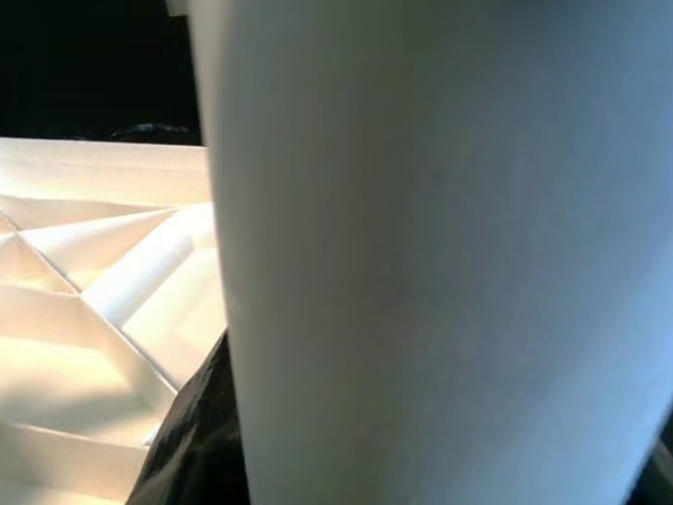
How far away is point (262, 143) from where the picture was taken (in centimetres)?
4.9

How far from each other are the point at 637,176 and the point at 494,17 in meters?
0.021

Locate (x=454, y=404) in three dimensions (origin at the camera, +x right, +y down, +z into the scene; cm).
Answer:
(1.4, 1.8, 5.4)

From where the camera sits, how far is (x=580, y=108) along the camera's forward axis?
4.3 centimetres

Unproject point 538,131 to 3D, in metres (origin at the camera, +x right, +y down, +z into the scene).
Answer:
(0.019, -0.011, 0.043)

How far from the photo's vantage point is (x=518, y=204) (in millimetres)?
46

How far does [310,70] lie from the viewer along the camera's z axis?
45mm

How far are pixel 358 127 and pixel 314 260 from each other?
1.5cm

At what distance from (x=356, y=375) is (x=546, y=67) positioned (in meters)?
0.037

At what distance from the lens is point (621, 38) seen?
41 mm

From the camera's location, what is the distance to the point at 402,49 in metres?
0.042

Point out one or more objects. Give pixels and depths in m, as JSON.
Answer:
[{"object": "held leg", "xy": [433, 254], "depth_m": 0.048}]

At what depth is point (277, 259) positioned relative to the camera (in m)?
0.053

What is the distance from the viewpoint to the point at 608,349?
0.052 meters
